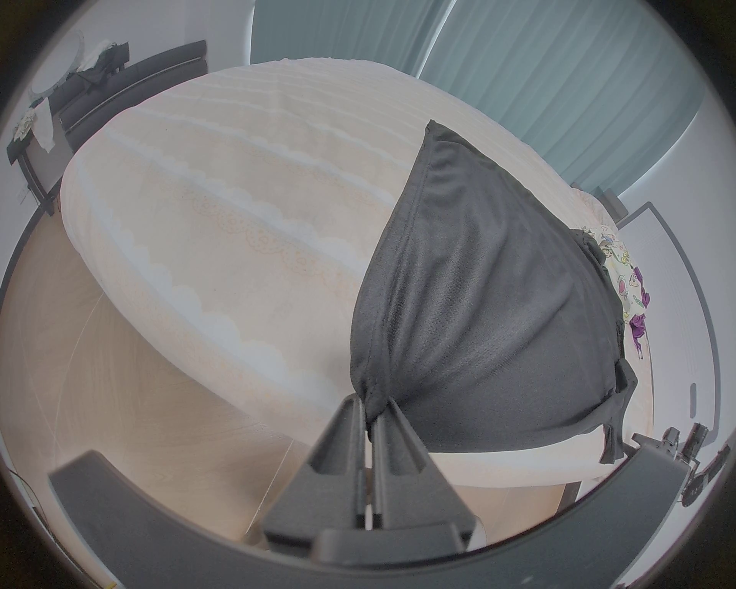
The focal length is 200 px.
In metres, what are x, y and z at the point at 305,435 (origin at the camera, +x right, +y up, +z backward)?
(-0.035, -0.080, -0.097)

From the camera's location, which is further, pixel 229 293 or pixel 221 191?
pixel 221 191

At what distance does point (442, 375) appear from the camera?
0.390ft

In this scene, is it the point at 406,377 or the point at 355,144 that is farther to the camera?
the point at 355,144

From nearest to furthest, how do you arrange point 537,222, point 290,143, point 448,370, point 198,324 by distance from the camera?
point 198,324 < point 448,370 < point 290,143 < point 537,222

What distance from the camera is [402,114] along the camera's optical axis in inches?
11.72

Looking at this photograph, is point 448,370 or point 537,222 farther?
point 537,222

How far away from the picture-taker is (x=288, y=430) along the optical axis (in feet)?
0.315

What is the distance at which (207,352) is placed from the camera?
90 mm

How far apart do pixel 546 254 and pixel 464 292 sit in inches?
7.42

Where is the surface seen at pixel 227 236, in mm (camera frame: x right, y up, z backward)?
(-91, 38, -111)

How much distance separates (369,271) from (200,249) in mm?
111

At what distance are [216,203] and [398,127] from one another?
287mm

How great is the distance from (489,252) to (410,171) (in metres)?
0.122

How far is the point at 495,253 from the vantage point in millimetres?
170

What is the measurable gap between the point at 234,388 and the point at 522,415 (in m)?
0.217

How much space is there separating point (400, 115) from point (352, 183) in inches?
10.77

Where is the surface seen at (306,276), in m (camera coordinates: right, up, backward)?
(-0.036, 0.011, -0.116)

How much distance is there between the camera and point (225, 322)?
0.308 feet

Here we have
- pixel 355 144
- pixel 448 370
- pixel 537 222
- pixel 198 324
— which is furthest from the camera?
pixel 537 222

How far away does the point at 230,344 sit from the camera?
92 millimetres

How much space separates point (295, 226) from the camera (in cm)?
12.8

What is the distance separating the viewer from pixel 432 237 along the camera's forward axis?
0.519 ft
